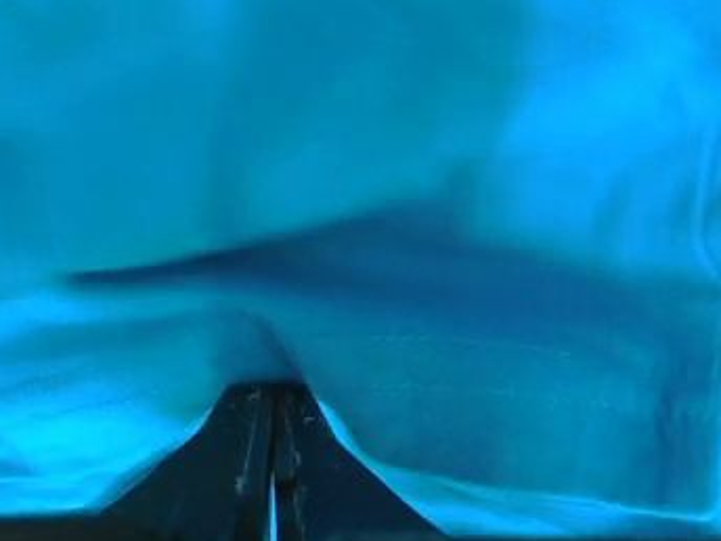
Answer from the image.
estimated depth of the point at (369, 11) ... 10 centimeters.
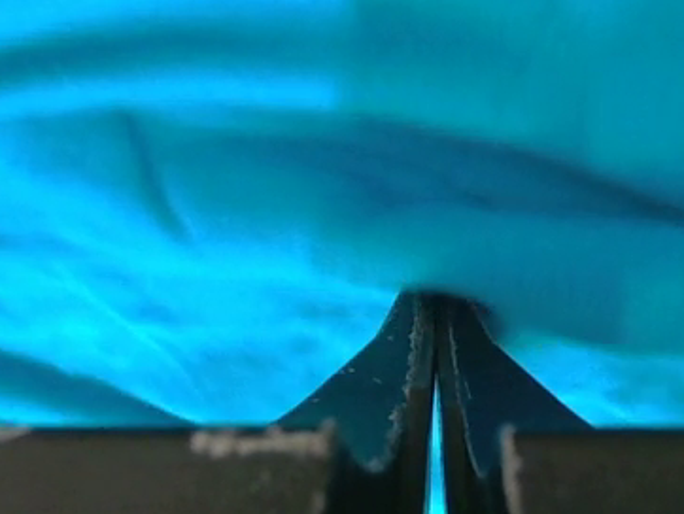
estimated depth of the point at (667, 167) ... 11 centimeters.
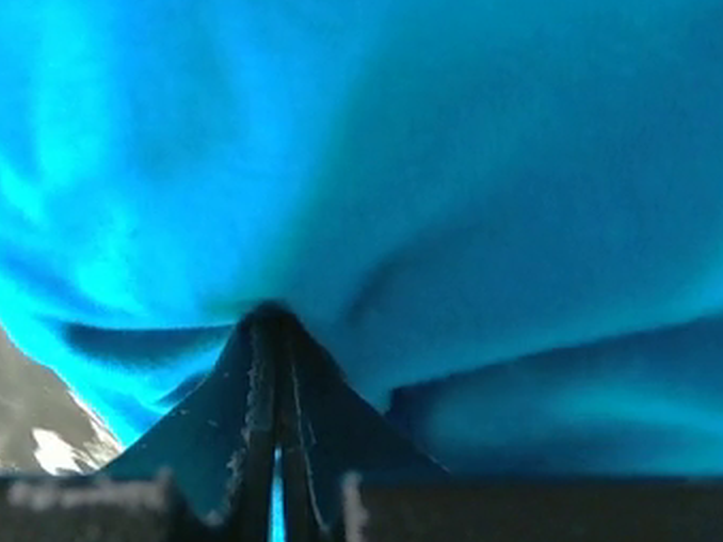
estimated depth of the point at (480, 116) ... 10 centimeters.
